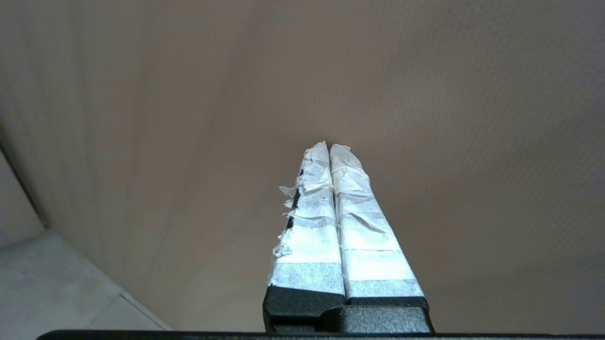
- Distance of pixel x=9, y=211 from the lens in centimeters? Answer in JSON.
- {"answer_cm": 50.0}
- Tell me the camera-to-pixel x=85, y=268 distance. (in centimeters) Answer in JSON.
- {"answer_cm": 67.5}
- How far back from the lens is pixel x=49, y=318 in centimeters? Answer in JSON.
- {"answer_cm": 60.8}
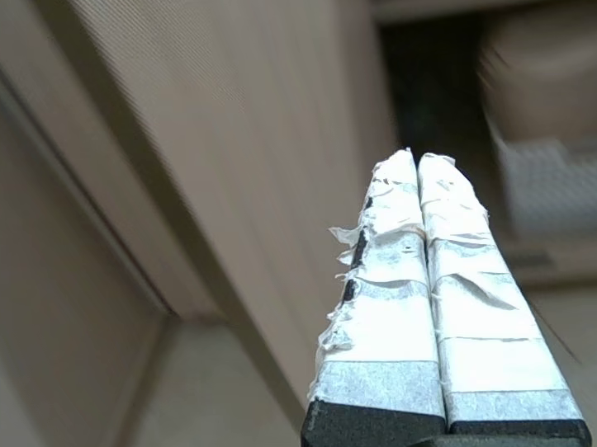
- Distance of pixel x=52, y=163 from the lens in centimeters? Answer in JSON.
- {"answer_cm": 78.0}
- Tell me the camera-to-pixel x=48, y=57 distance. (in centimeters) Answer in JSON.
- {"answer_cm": 63.4}
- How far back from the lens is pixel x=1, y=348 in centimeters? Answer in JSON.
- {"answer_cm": 69.1}
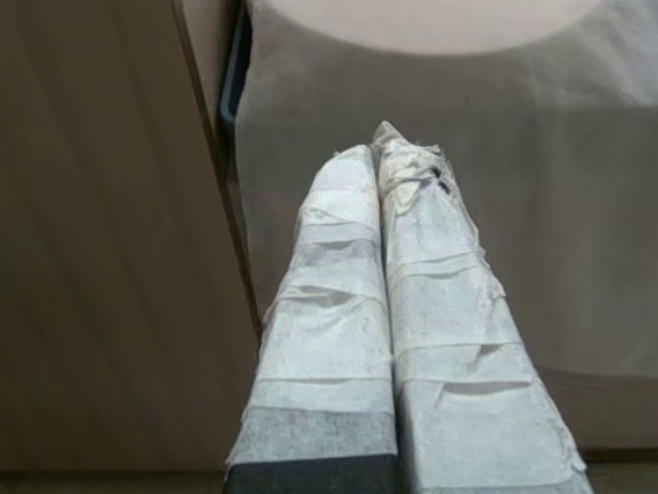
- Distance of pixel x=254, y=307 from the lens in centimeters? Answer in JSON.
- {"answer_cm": 54.7}
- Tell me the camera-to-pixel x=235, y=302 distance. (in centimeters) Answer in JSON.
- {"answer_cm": 53.1}
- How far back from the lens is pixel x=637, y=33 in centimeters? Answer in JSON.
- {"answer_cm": 43.7}
